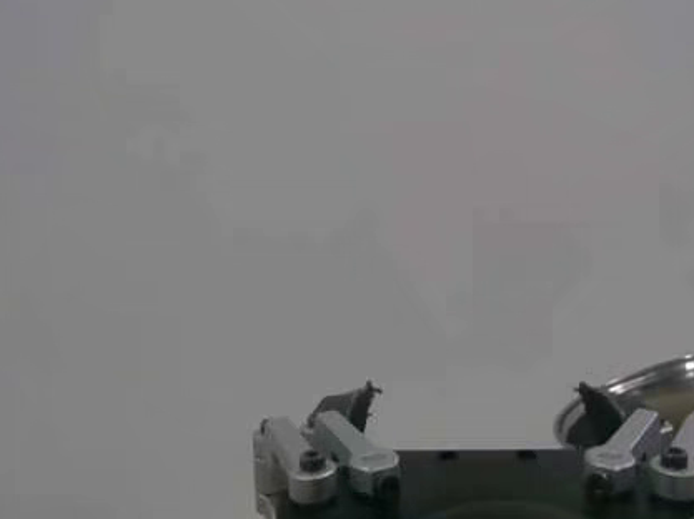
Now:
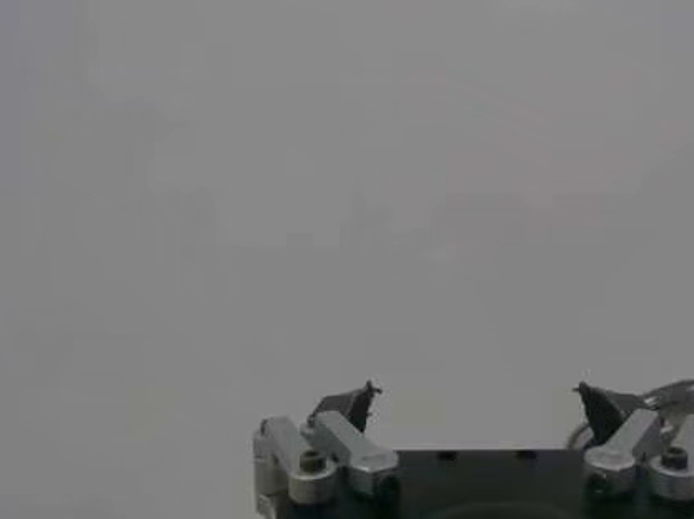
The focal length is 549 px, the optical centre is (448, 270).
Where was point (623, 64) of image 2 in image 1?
[617, 42]
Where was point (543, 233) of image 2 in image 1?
[535, 213]
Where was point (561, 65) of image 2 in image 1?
[554, 43]
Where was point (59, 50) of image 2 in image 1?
[40, 24]
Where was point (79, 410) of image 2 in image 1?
[67, 390]
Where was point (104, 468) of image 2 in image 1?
[93, 448]
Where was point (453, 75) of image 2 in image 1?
[445, 52]
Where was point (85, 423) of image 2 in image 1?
[74, 403]
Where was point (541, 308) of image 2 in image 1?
[533, 288]
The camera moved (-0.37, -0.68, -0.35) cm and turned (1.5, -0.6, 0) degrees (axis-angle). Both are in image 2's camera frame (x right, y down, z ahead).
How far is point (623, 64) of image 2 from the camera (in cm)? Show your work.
In image 1: (617, 42)
Lens distortion: small
With the camera's turn undone = (617, 42) rotated by (-1.5, 0.6, 0) degrees = (622, 58)
Parallax in y = 58 − 64 = -6 px, too small to triangulate
Depth ≈ 67.7 cm
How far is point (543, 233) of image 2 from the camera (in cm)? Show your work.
In image 1: (535, 213)
Lens distortion: small
With the camera's turn undone = (535, 213) rotated by (-1.5, 0.6, 0) degrees = (541, 227)
Parallax in y = 227 − 233 = -6 px, too small to triangulate
Depth ≈ 64.8 cm
